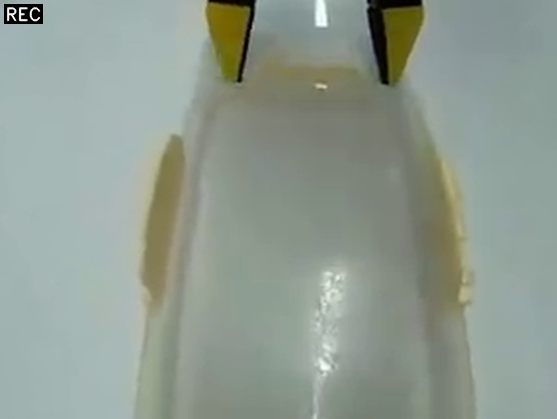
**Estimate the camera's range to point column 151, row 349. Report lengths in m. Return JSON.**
{"estimate_m": 0.138}

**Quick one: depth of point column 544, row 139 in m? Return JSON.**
{"estimate_m": 0.193}

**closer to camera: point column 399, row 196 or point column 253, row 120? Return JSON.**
{"estimate": "point column 399, row 196"}

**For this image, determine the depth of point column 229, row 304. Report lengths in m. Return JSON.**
{"estimate_m": 0.145}

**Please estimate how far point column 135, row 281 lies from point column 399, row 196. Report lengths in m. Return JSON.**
{"estimate_m": 0.112}

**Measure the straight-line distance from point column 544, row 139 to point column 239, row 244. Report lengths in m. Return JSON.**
{"estimate_m": 0.172}

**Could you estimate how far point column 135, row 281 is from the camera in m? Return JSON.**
{"estimate_m": 0.155}

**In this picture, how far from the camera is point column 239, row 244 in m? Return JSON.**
{"estimate_m": 0.158}

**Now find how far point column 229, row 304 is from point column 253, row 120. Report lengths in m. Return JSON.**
{"estimate_m": 0.096}

